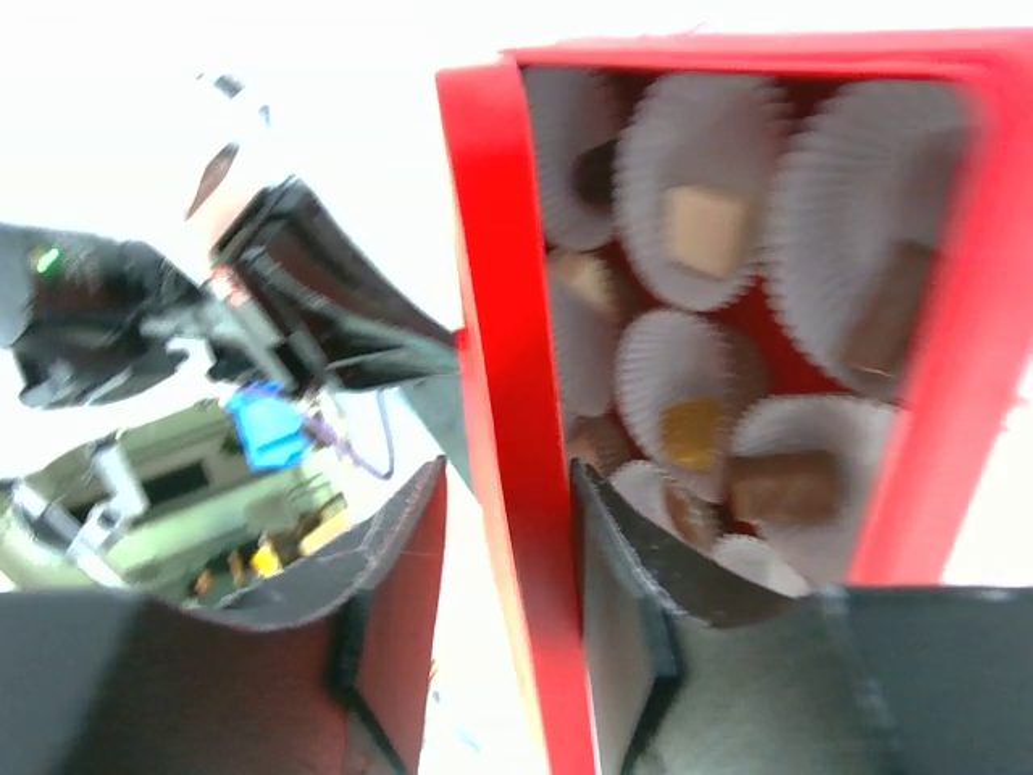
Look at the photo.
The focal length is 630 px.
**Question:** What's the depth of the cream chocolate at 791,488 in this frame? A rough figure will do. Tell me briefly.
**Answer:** Looks like 22 centimeters.

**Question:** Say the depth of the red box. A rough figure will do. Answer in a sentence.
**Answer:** The camera is 13 centimeters from the red box.

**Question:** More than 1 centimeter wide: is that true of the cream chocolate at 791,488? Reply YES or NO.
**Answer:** YES

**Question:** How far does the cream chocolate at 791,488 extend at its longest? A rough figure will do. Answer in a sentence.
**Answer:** It measures roughly 4 centimeters.

